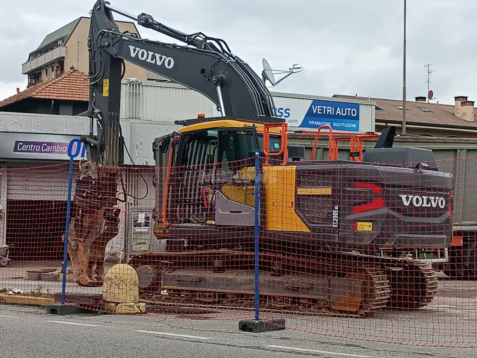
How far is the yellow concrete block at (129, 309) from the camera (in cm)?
1164.1
